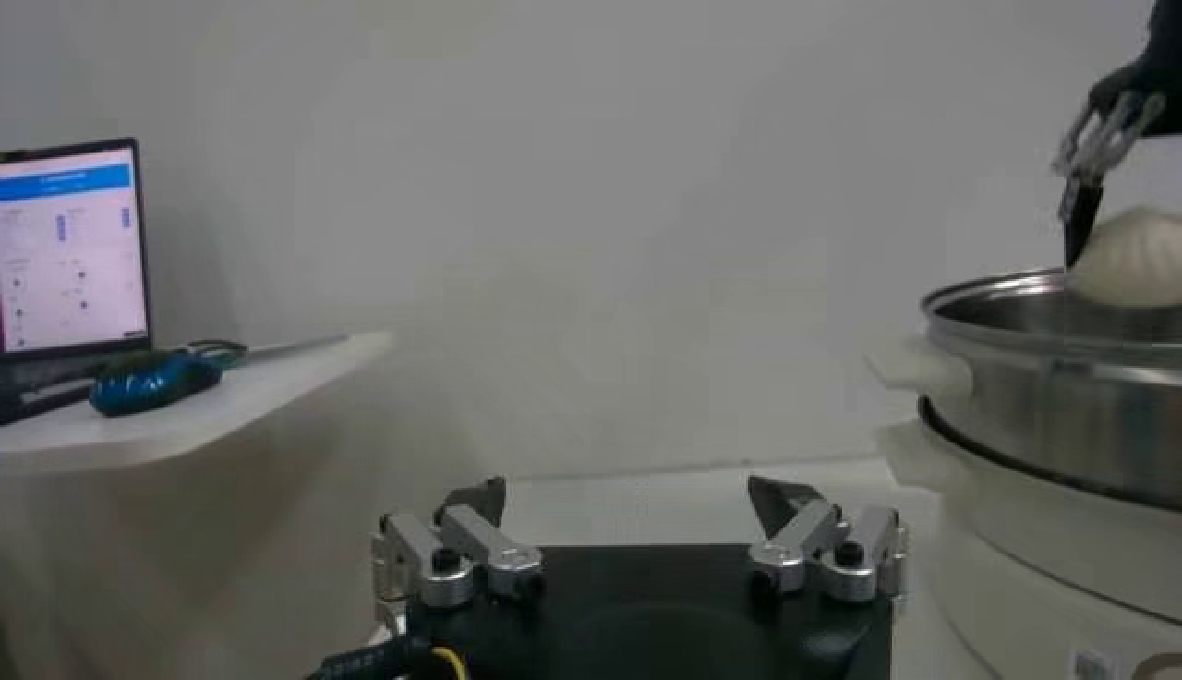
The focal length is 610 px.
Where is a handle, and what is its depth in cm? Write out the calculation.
Pixel: (913, 366)
Edge pixels: (867, 354), (972, 376)
Size in pixels = √((972 - 867)² + (376 - 354)²) = 107 px
Physical size ≈ 6.4 cm
Distance = focal length × physical size / size in pixels = 610 × 6.4 / 107 = 36.5 cm
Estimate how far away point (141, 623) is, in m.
0.897
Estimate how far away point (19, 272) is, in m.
0.704
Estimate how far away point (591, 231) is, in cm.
69.9
